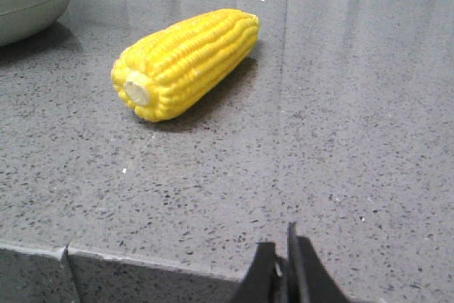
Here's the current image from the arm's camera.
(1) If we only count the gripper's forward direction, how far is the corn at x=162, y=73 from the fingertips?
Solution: 0.153 meters
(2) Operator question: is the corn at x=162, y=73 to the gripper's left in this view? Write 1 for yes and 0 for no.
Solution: 1
